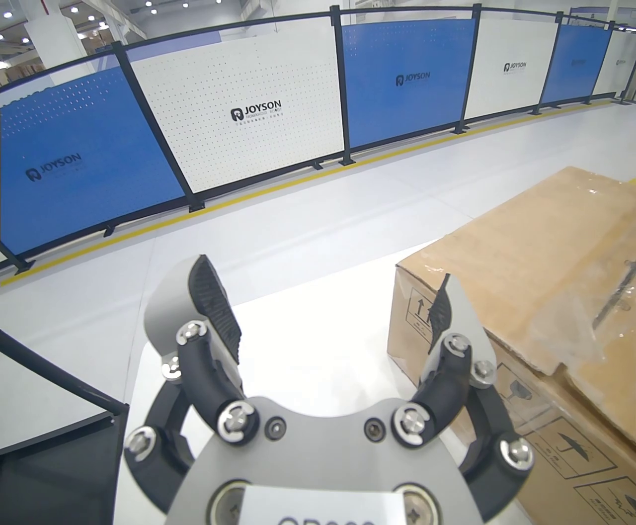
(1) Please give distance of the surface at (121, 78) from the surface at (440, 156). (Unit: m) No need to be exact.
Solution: Approx. 2.5 m.
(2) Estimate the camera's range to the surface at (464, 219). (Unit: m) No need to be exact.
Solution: Approx. 1.5 m.
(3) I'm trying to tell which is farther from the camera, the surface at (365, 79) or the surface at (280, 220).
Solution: The surface at (365, 79).
